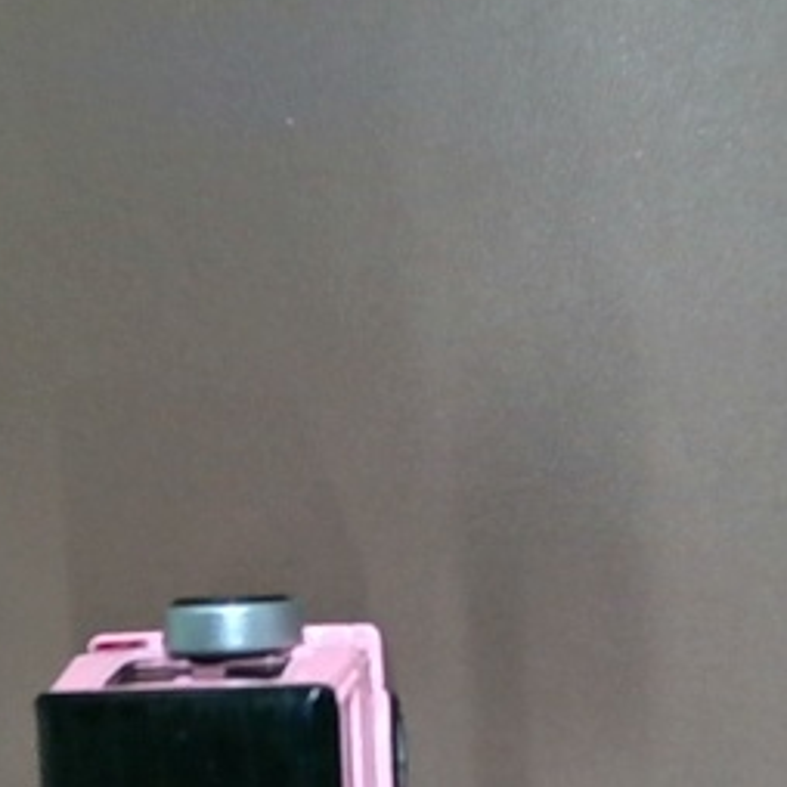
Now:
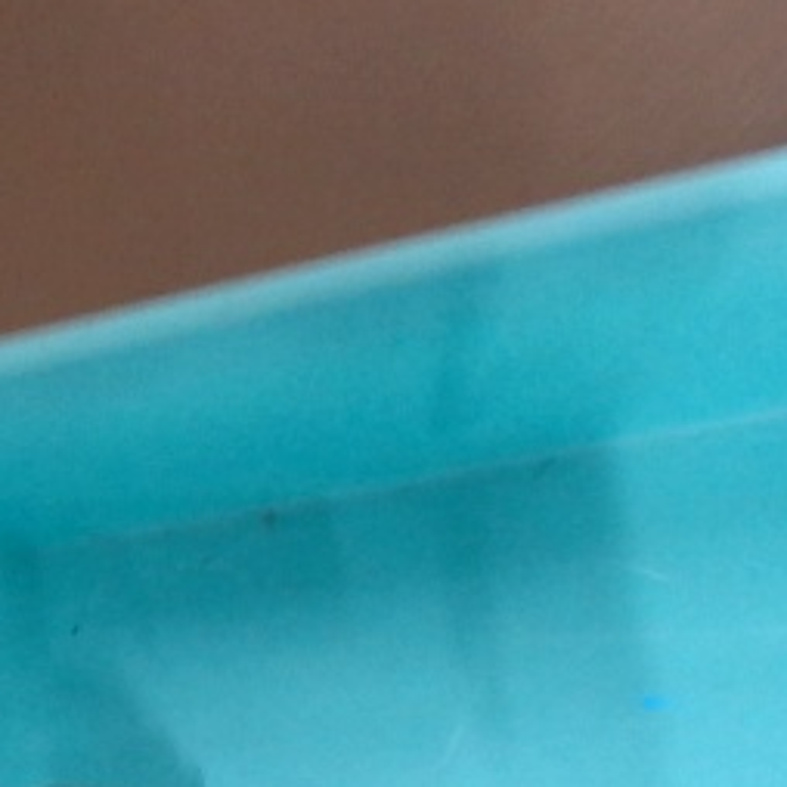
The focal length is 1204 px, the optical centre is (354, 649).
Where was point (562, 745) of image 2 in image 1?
out of view
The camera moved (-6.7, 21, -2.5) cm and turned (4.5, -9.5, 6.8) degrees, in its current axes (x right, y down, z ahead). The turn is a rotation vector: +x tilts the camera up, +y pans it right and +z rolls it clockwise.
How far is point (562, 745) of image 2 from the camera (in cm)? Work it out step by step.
Same point in image 1: out of view, so can't triangulate
Estimated depth ≈ 22.7 cm
